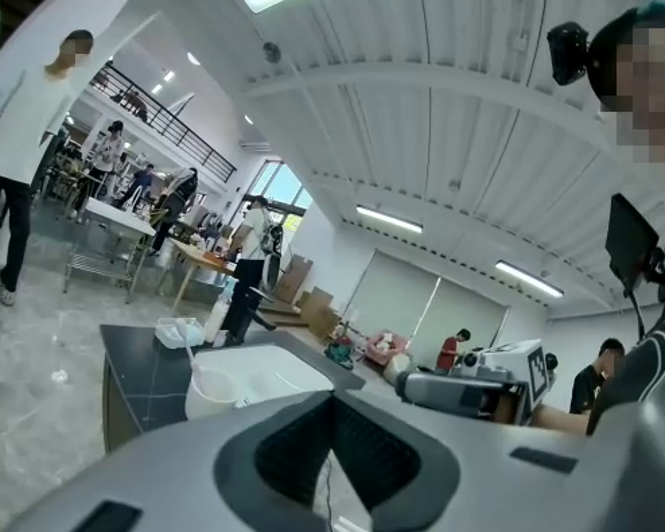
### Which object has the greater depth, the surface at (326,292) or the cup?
the surface at (326,292)

